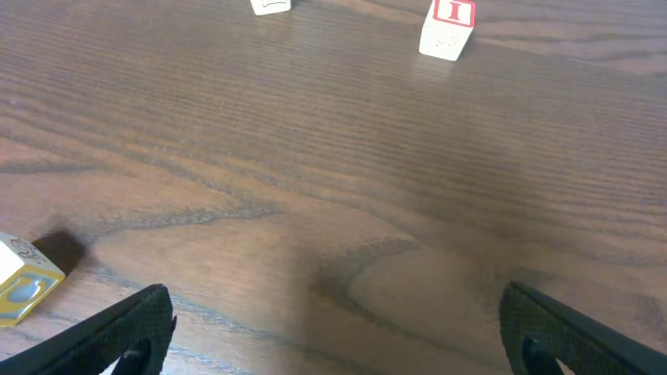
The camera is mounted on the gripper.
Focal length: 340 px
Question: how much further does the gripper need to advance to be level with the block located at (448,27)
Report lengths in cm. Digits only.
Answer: 18.7

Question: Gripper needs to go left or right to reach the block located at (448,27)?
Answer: right

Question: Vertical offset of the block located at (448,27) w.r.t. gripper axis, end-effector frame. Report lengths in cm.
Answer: up 7.4

